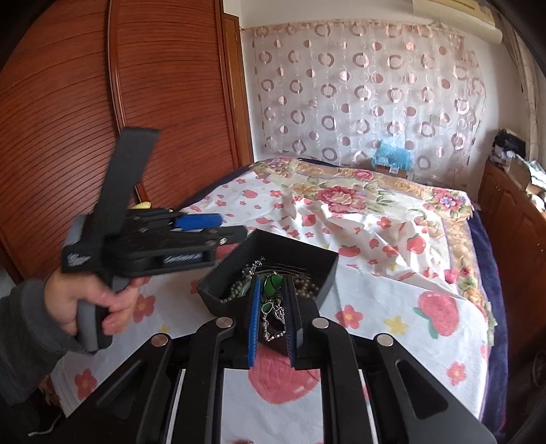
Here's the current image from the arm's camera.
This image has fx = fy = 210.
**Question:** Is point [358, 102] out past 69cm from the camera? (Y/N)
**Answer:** Y

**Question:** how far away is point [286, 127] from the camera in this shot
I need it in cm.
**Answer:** 202.0cm

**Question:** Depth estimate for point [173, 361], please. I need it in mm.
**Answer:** 63mm

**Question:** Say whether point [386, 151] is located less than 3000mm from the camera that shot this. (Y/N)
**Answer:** Y

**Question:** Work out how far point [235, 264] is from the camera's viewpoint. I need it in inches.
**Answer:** 11.2in

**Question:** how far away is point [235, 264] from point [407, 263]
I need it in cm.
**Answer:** 53.3cm

